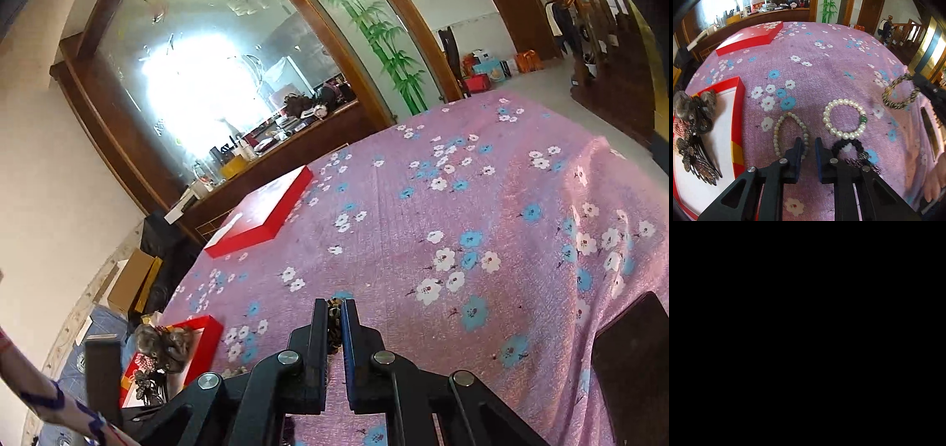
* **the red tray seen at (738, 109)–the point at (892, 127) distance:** 258 millimetres
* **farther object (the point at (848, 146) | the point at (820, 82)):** The point at (820, 82)
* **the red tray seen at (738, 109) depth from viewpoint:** 132 millimetres
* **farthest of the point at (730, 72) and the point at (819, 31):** The point at (819, 31)
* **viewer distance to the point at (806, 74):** 189 millimetres
